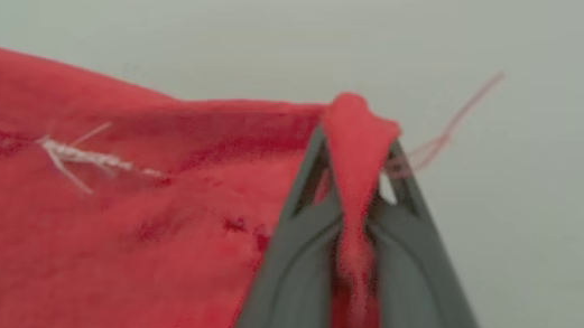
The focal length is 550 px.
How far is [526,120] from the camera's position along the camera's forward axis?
526 millimetres

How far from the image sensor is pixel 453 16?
0.507 m

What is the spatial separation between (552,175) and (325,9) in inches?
11.35

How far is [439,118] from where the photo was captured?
22.00 inches

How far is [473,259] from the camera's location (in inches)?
24.26

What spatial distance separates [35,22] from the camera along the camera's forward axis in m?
0.703

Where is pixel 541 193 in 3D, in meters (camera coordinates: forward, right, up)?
(0.554, 0.259, -0.031)

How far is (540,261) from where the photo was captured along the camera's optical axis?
1.928ft

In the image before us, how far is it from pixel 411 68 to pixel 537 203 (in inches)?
7.64

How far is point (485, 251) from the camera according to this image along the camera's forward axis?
60.8 cm

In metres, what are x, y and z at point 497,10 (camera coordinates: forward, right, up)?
(0.489, 0.193, 0.145)

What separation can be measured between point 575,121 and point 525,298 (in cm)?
22.1

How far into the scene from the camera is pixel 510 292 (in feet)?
2.030

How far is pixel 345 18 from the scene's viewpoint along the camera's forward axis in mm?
549

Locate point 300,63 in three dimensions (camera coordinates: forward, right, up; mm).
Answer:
(590, 9, 110)
